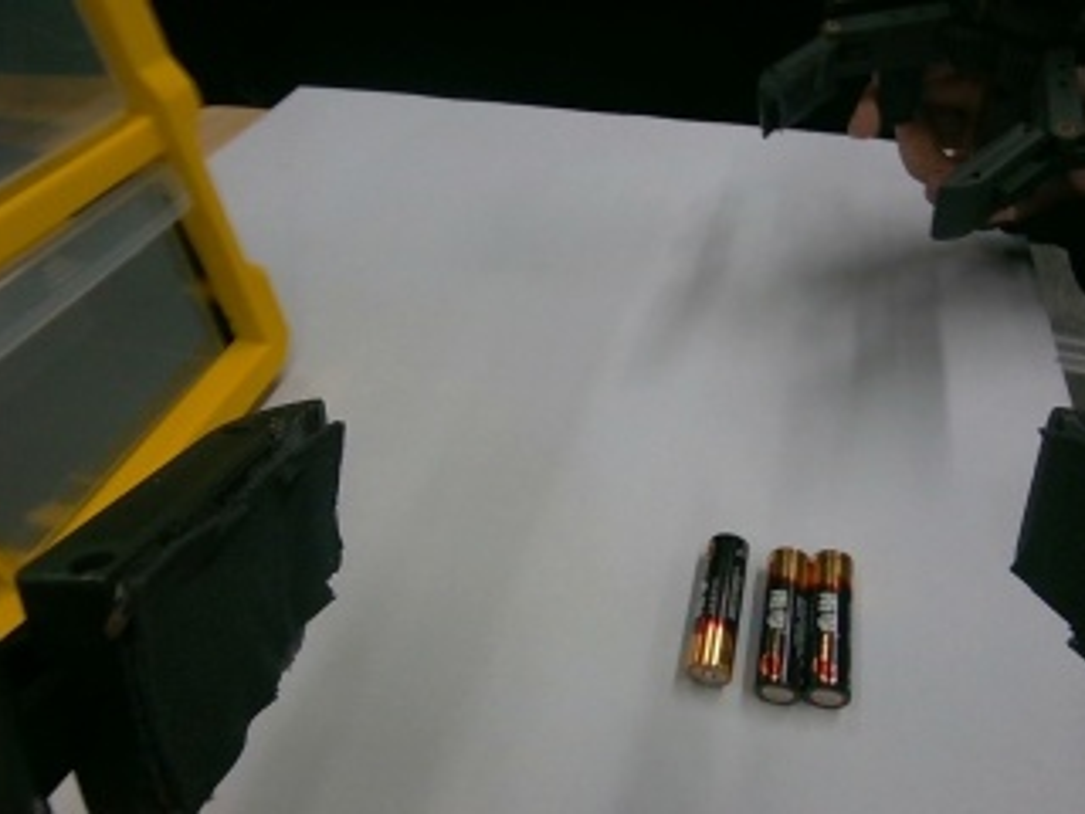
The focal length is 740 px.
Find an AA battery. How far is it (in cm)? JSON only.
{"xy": [788, 568], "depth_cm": 24.0}
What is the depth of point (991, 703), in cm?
22.3
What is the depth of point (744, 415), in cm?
30.9
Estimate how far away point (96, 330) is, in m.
0.237
